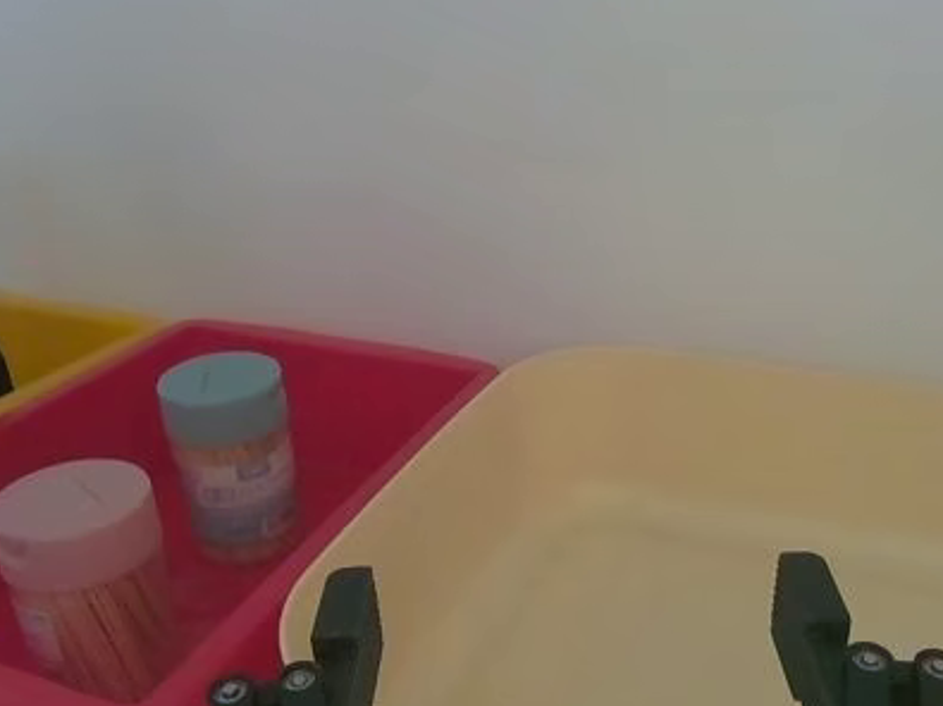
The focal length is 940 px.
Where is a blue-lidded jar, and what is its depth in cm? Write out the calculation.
Position in the image: (225, 406)
Opposite edges: (213, 353), (254, 559)
Size in the image = √((254 − 213)² + (559 − 353)²) = 210 px
Physical size ≈ 8.8 cm
Distance = focal length × physical size ÷ size in the image = 940 × 8.8 ÷ 210 = 39.4 cm
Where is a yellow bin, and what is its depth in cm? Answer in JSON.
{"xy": [48, 339], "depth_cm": 48.8}
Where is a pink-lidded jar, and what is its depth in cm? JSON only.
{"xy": [75, 525], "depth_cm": 28.5}
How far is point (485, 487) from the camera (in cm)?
38.7
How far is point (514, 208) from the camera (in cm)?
43.5
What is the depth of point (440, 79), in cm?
42.0
